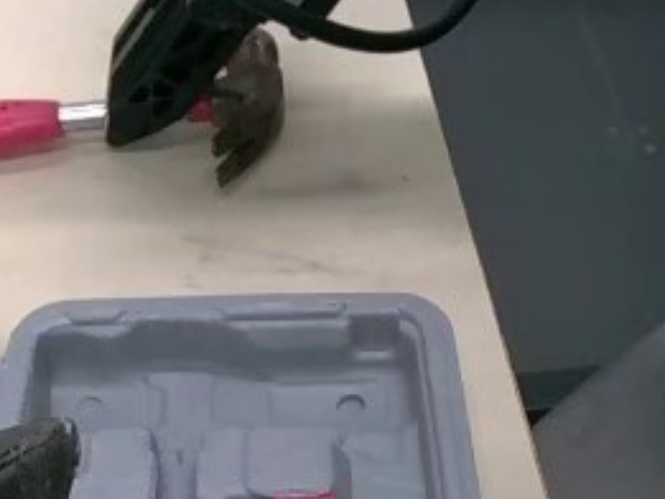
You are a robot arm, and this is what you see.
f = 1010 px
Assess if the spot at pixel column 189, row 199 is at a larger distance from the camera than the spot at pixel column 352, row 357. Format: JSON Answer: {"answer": true}
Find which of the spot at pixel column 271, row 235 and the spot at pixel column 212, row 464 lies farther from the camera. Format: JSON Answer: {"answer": "spot at pixel column 271, row 235"}
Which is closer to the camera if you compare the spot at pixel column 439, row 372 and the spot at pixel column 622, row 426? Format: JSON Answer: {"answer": "spot at pixel column 439, row 372"}
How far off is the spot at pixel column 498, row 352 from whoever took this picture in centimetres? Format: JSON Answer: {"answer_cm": 29.2}
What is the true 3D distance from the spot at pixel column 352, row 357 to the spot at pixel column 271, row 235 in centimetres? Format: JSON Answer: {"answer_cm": 6.5}
